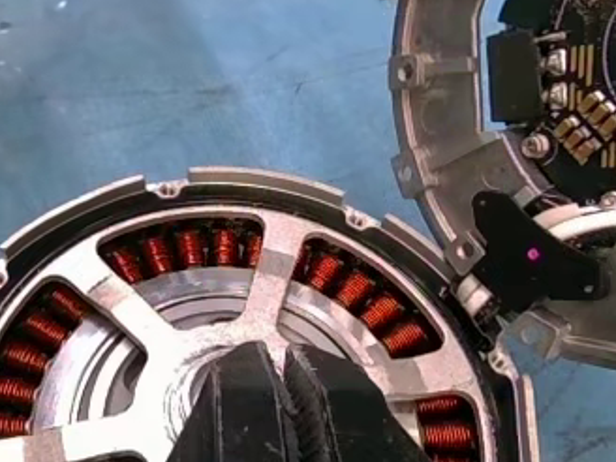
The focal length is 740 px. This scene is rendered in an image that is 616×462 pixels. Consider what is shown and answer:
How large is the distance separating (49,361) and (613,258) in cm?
8.6

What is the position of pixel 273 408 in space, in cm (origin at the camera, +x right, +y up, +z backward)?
(-0.4, -1.9, -8.0)

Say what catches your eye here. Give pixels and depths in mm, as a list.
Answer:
- spoked rotor (222, 342): 108 mm

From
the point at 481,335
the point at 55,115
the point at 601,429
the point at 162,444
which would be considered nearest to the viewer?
the point at 162,444

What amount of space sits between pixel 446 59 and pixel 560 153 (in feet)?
0.078

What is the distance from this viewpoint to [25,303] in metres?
0.113

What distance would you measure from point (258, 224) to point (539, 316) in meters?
0.046

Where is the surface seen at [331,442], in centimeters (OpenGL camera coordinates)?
(0.2, -2.1, -7.3)

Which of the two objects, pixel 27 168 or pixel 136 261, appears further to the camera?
pixel 27 168

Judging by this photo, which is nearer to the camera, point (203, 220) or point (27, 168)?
point (203, 220)

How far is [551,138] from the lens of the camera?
12.1 cm

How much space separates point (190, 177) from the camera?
0.127m

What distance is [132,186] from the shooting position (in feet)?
0.401

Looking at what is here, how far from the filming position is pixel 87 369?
113 mm

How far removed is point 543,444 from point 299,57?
0.387 feet

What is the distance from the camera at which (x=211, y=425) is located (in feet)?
0.259

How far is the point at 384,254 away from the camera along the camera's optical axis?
123 millimetres

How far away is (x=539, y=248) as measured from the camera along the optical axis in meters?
0.118
